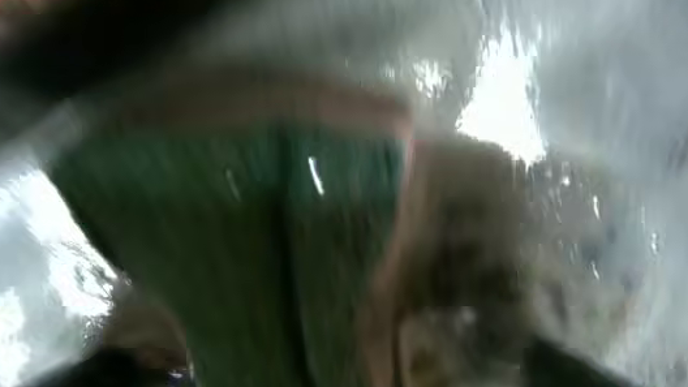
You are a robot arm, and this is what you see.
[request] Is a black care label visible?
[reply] no
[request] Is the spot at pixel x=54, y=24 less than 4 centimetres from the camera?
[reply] no
